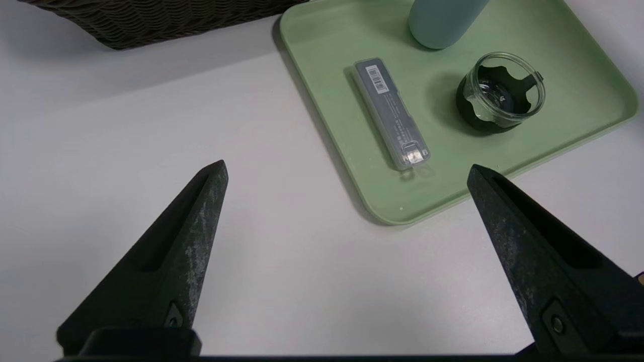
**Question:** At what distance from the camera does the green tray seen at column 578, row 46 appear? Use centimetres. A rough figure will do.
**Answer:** 42 cm.

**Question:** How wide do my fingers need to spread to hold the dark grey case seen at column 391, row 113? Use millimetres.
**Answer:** 36 mm.

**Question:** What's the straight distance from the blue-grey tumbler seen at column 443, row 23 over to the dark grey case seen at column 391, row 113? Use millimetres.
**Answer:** 114 mm.

